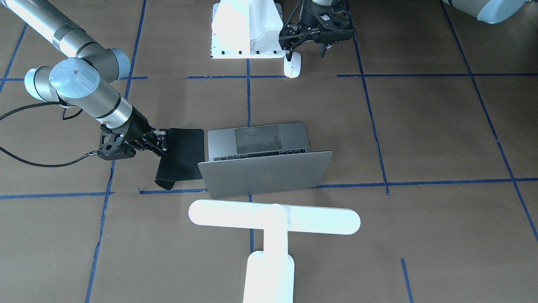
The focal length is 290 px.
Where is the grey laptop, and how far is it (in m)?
(275, 159), 0.655 m
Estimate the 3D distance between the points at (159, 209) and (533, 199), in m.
1.08
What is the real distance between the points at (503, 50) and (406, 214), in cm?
81.7
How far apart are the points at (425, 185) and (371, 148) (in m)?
0.19
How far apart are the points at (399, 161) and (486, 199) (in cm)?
26.5
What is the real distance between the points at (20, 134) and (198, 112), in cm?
52.9
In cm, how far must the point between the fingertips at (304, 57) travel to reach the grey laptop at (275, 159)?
29.0
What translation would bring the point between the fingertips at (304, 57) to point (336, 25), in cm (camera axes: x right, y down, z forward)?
4.2, -0.5, -17.5
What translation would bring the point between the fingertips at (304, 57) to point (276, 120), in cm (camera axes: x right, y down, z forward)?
-6.8, 14.5, 17.8
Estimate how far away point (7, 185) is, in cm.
80.7
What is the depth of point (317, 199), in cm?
83.4
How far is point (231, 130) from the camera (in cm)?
90.1
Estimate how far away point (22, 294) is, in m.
0.70
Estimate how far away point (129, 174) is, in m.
0.84
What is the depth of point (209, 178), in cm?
69.2
